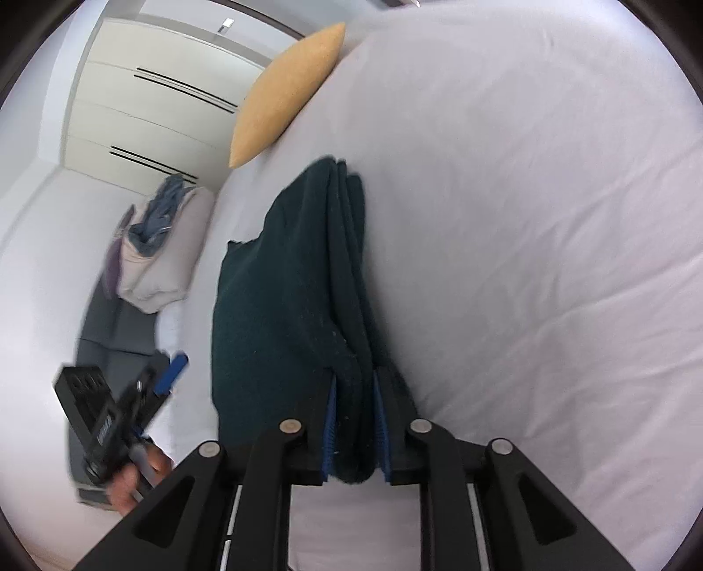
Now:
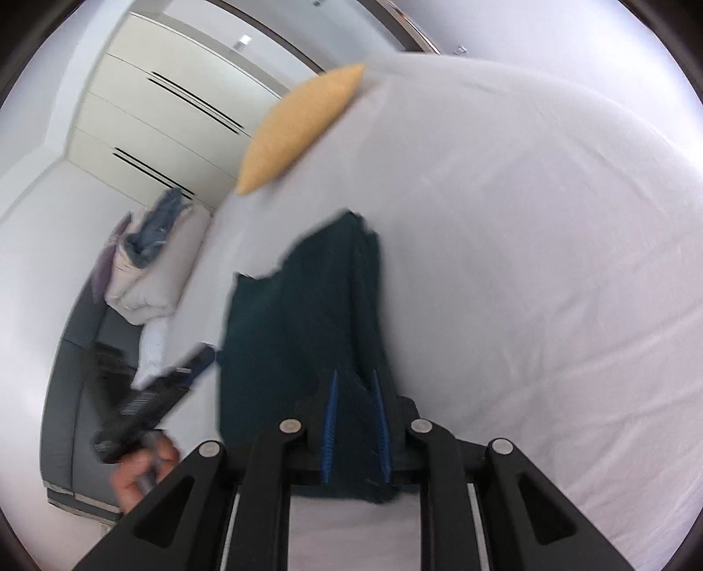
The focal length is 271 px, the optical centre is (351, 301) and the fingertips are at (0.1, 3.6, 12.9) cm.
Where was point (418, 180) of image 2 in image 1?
[402, 116]
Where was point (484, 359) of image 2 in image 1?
[482, 293]
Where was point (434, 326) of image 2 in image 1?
[422, 260]
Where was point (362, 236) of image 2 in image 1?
[342, 179]
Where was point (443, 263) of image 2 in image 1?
[429, 191]
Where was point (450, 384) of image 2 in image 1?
[443, 328]
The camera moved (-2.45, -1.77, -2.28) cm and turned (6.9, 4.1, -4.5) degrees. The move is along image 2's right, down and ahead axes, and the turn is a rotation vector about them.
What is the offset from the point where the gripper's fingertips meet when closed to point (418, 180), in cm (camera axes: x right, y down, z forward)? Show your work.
Same point in image 1: (402, 116)
Lens distortion: too large to triangulate
Depth by eye ≈ 24.2 cm
Right of the camera ≈ 6.6 cm
Down from the camera ≈ -12.0 cm
From the fingertips = (right, down, depth) - fingertips = (6.6, -12.0, 24.2) - (0.1, 3.6, 12.9) = (6.5, -15.6, 11.3) cm
Between the fingers? no
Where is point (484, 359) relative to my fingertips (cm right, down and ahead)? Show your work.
Same point in image 1: (482, 293)
Lens distortion: too large to triangulate
Depth by eye ≈ 13.6 cm
Right of the camera ≈ 7.4 cm
Down from the camera ≈ 3.2 cm
From the fingertips = (right, down, depth) - fingertips = (7.4, 3.2, 13.6) - (0.1, 3.6, 12.9) = (7.3, -0.4, 0.7) cm
Between the fingers? no
